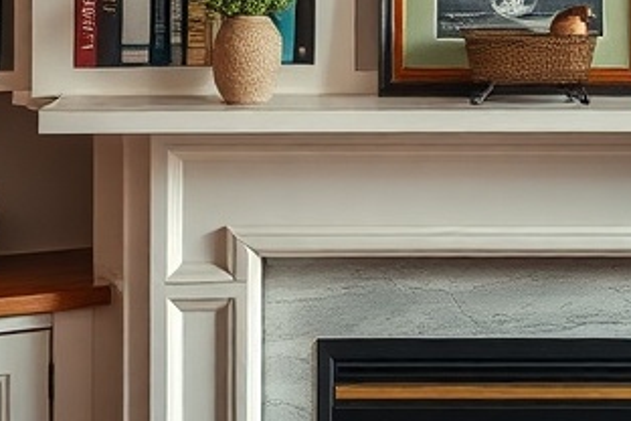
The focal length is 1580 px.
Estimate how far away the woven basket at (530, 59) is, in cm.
265.8
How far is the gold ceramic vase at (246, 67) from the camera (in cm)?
269.5
